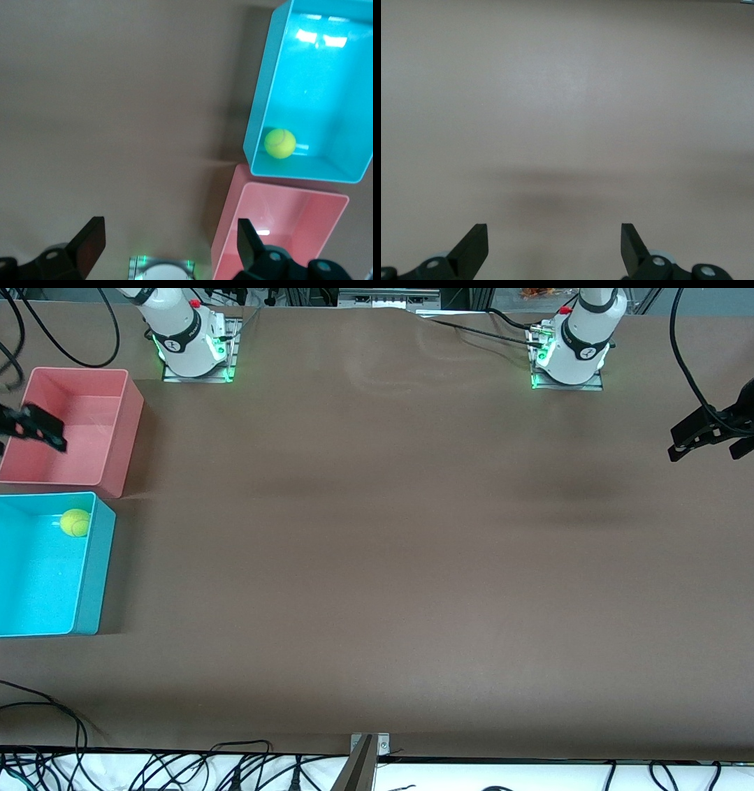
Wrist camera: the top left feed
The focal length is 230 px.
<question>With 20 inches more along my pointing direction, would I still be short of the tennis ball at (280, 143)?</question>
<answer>no</answer>
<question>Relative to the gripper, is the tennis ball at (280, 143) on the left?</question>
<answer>no</answer>
